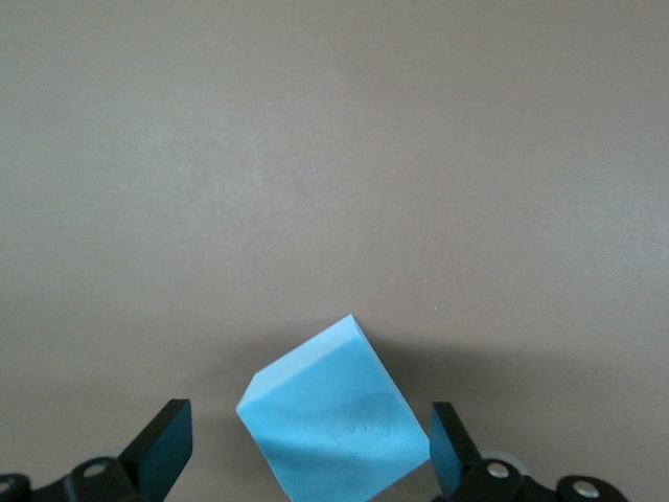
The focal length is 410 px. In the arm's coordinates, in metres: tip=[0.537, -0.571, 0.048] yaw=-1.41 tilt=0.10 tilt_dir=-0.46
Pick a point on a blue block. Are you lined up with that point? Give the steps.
Blue block: pixel (335, 419)
Spot straight below the gripper: (312, 408)
Error right in the picture ~ 0.009 m
Error up in the picture ~ -0.002 m
Picture right, in the arm's axes = (cos(yaw), sin(yaw)) = (cos(-1.41), sin(-1.41)) = (0.160, -0.987)
Picture up, in the arm's axes = (-sin(yaw), cos(yaw)) = (0.987, 0.160)
Move = error right * picture right + error up * picture up = 0.009 * (0.160, -0.987) + (-0.002) * (0.987, 0.160) = (-0.001, -0.009) m
Target = tip + move = (0.537, -0.571) + (-0.001, -0.009) = (0.536, -0.580) m
Length of the move = sqrt((-0.001)**2 + (-0.009)**2) = 0.009 m
Lined up (within 0.02 m)? 0.009 < 0.02, so yes
